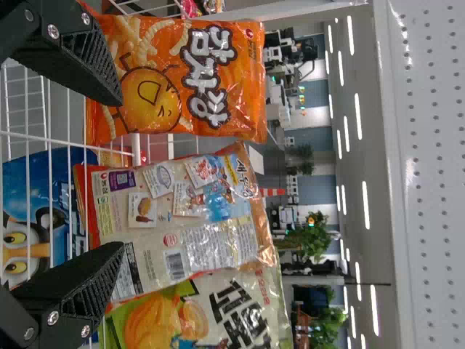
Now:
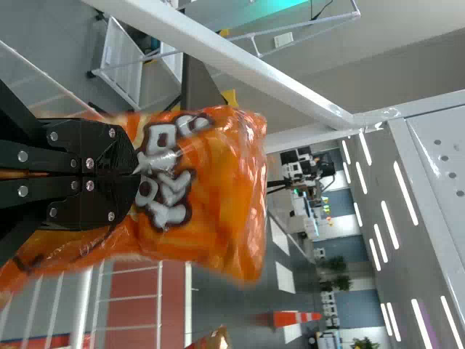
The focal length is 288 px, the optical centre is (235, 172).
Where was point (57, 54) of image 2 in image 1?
out of view
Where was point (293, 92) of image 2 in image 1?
out of view
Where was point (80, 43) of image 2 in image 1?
out of view
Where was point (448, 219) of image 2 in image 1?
[394, 71]
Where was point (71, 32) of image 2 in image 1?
out of view
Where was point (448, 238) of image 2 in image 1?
[391, 83]
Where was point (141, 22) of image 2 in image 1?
out of view
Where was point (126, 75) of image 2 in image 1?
out of view
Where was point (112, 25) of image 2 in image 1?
out of view
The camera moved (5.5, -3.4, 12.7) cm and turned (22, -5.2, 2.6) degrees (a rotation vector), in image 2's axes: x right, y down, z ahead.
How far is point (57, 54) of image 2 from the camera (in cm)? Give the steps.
Same point in image 1: out of view, so can't triangulate
Depth: about 157.7 cm
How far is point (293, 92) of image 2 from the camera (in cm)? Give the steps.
Same point in image 1: out of view, so can't triangulate
Depth: about 22.6 cm
